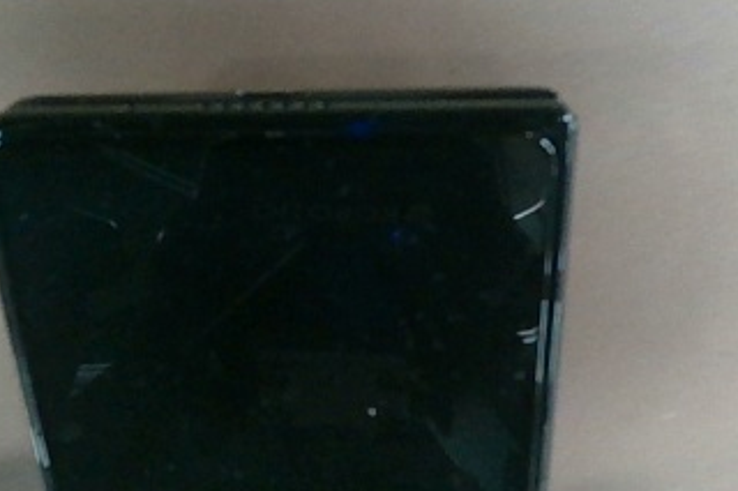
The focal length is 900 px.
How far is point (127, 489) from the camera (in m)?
0.125
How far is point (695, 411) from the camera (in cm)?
15.4
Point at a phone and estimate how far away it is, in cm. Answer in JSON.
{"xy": [284, 298], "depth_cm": 11.3}
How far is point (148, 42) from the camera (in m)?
0.128
